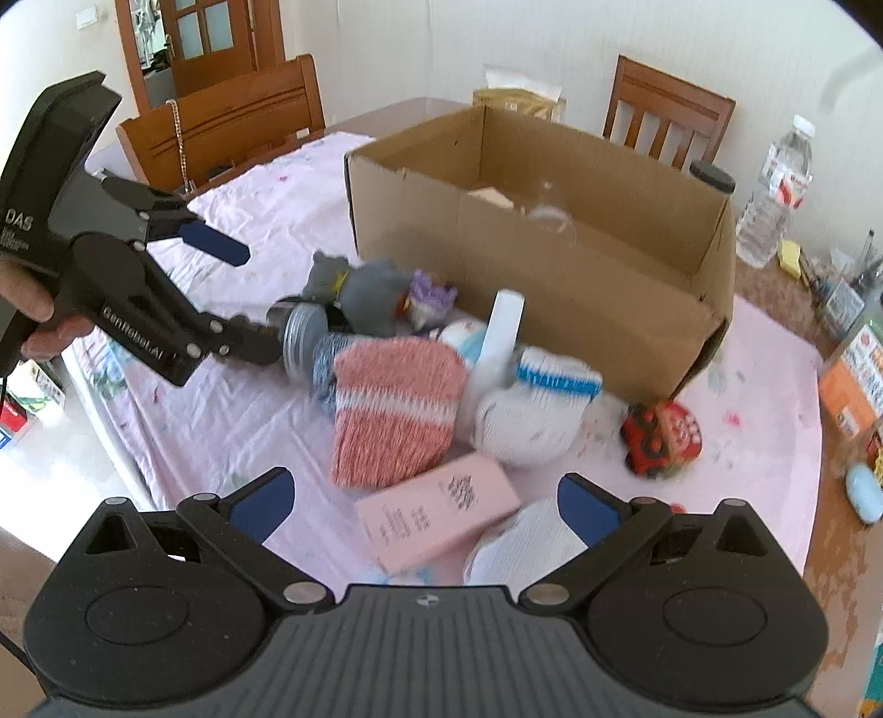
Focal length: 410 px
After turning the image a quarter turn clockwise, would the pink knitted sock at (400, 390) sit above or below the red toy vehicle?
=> above
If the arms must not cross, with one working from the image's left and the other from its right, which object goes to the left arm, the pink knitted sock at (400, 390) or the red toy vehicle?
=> the pink knitted sock
